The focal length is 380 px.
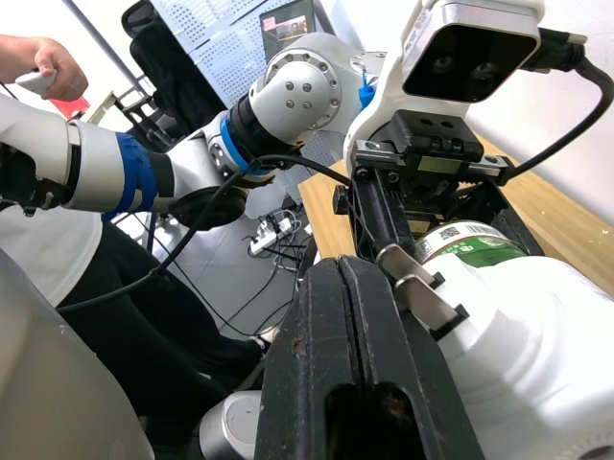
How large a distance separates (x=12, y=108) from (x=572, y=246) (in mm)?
479

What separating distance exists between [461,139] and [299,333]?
124 mm

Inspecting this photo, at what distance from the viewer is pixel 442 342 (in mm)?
88

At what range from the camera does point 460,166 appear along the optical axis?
0.158m

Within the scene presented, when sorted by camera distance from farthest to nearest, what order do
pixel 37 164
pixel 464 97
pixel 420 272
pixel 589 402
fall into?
pixel 37 164 → pixel 464 97 → pixel 420 272 → pixel 589 402

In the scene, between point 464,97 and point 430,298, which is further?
point 464,97

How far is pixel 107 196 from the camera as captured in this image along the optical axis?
0.272 metres

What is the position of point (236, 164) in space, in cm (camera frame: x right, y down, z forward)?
(-5.7, -5.2, 30.2)

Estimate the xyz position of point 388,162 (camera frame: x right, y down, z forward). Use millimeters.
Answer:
(34, -28, 155)

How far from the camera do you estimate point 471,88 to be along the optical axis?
0.150m

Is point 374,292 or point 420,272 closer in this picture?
point 374,292

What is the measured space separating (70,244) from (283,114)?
22.52 inches

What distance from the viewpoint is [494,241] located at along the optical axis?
12.1 centimetres

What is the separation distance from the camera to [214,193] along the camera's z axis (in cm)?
30.8

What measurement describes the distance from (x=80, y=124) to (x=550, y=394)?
0.307 m

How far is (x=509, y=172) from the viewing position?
165 mm

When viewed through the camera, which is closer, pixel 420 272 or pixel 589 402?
pixel 589 402

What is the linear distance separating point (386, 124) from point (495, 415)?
12.9 centimetres

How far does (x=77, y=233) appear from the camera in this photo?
2.222ft

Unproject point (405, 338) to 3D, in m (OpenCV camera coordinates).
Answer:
(0.017, 0.019, 0.064)

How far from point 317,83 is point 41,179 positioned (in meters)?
0.192

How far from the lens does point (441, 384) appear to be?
0.061 metres

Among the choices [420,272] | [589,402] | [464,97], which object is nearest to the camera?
[589,402]
